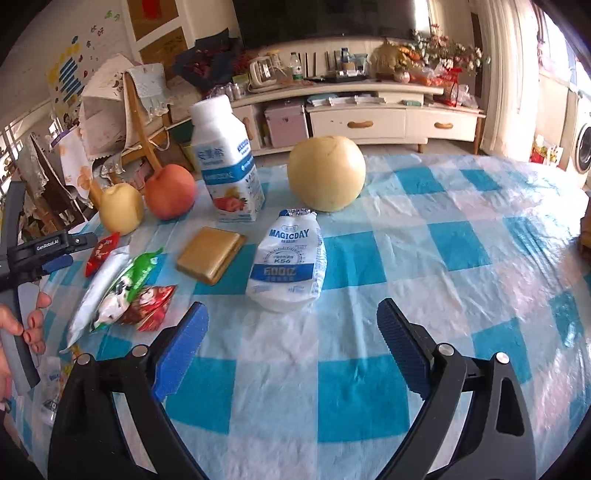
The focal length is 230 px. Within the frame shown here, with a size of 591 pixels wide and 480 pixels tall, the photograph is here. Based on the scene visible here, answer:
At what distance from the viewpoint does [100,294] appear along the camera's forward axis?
0.15 meters

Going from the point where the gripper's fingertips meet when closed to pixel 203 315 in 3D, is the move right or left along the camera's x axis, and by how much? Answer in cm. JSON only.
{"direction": "left", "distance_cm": 4.6}

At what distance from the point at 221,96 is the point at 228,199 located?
0.347 feet

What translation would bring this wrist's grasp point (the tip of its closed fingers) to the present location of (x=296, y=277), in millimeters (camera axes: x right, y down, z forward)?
(2, -11, 28)

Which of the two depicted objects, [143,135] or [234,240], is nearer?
[234,240]

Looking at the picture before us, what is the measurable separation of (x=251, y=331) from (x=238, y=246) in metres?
0.09

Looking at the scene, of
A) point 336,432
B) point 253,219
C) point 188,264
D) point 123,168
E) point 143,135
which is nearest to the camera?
point 336,432

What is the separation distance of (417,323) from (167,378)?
0.494 ft

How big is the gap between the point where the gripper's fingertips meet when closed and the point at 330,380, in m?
0.06

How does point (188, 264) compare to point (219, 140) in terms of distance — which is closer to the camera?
point (219, 140)

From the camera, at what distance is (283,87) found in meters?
1.07

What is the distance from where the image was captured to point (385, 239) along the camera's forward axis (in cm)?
19.1

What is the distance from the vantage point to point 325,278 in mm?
175

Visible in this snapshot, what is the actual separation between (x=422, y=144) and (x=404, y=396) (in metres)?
1.43

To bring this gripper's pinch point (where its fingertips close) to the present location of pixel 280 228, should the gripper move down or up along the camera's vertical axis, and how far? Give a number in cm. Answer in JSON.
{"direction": "up", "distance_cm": 4.7}

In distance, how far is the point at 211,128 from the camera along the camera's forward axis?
178mm

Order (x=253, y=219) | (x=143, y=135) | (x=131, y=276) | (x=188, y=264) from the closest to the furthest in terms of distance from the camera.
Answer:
(x=131, y=276), (x=188, y=264), (x=253, y=219), (x=143, y=135)

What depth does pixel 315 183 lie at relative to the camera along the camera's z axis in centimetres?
20.4

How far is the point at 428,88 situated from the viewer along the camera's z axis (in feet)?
2.85

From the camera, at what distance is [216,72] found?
987mm

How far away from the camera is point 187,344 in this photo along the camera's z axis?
0.08 m

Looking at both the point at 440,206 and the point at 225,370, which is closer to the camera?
the point at 225,370

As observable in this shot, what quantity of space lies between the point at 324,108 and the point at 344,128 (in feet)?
0.51

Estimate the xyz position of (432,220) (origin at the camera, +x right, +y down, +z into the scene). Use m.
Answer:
(0.141, -0.021, 0.195)

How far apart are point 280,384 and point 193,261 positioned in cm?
13.9

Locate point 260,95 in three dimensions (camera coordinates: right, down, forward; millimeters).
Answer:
(-172, -785, 1037)

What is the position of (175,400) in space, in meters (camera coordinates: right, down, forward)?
(-0.085, 0.116, 0.118)
